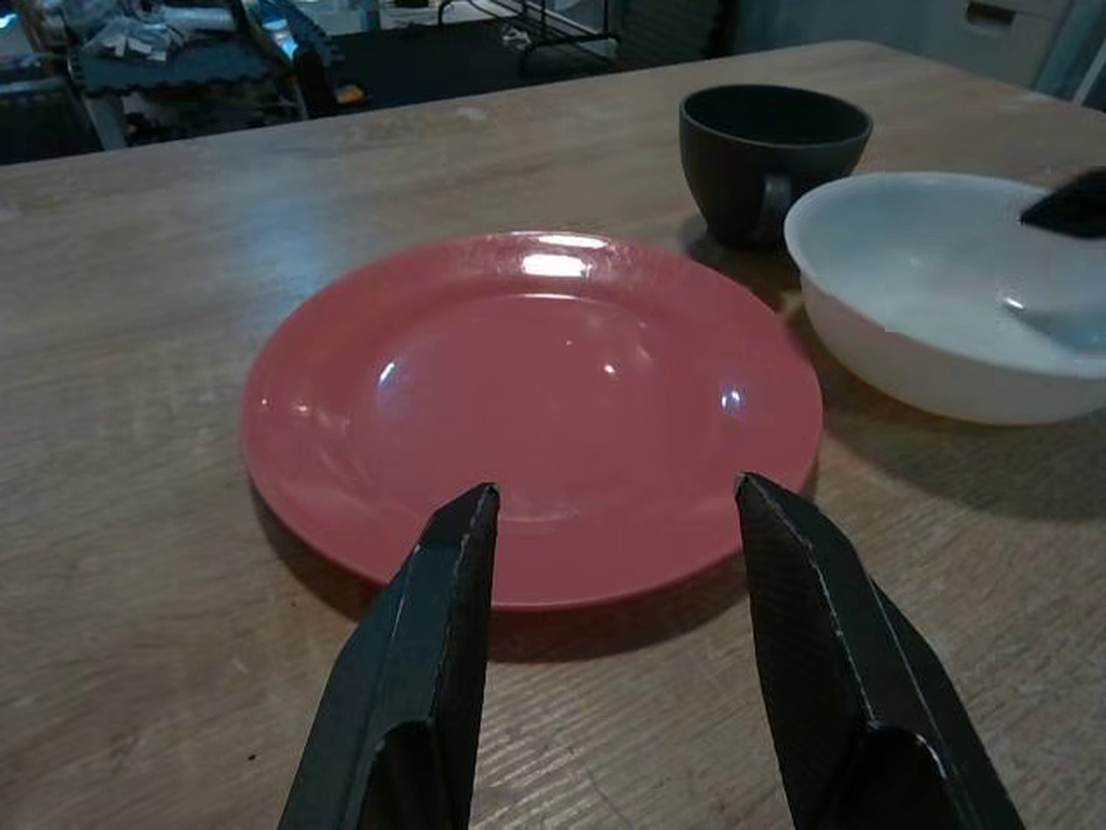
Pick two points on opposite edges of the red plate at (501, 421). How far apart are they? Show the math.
Actual size: about 20.1 cm
Endpoints: (242, 421), (819, 421)
Size in the image = 819 - 242 = 577 px
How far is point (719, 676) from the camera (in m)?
0.189
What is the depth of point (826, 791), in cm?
7.1
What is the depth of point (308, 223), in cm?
39.8
